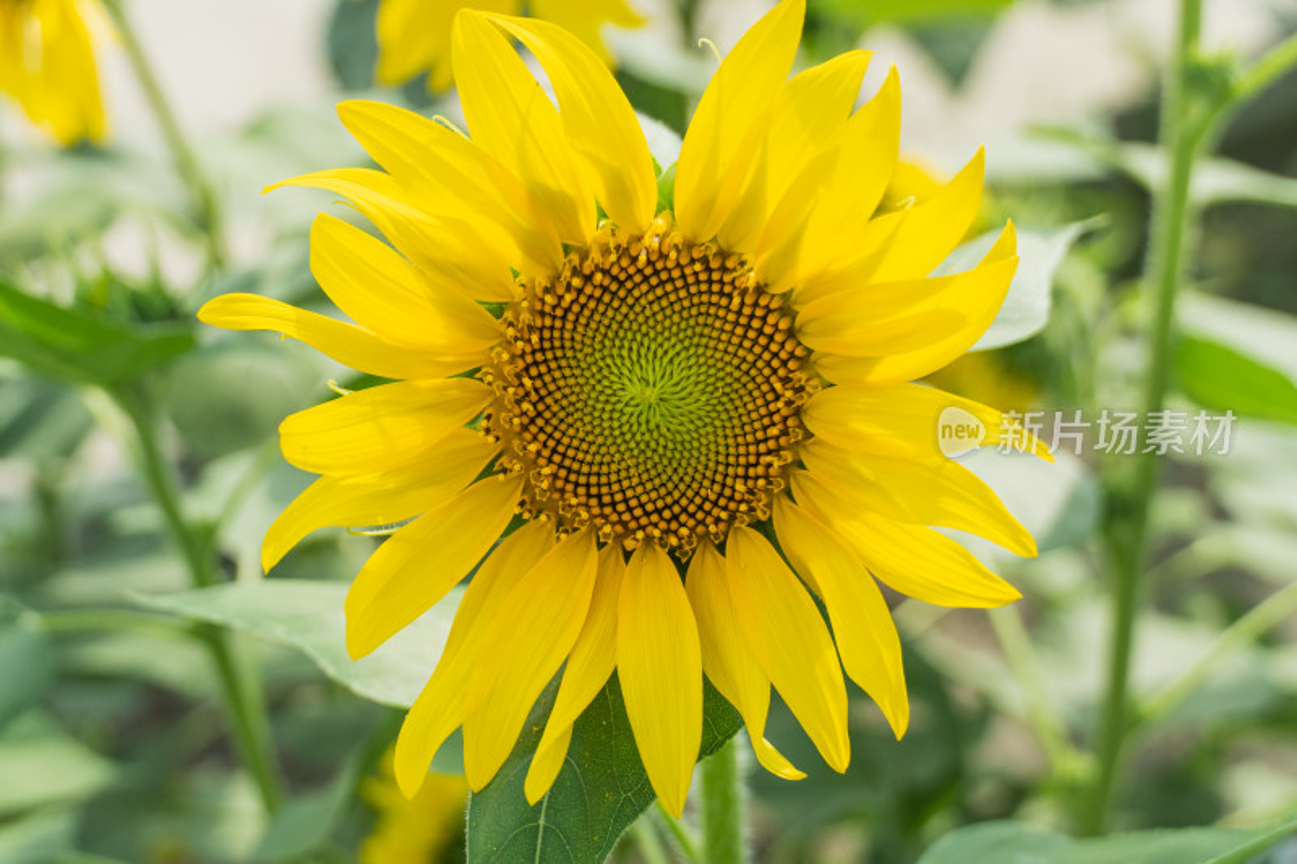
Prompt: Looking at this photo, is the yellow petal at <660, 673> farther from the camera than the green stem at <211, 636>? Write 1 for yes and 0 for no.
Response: 0

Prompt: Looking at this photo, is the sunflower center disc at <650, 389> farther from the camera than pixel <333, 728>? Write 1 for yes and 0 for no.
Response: 0

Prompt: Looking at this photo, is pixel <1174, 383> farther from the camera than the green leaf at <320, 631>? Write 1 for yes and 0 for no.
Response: 1

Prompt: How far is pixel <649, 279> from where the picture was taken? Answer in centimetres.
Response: It's roughly 46.8 cm from the lens.

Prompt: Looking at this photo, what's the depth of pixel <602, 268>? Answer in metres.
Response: Close to 0.469 m.

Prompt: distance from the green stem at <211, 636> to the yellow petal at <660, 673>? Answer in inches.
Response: approx 10.4 in

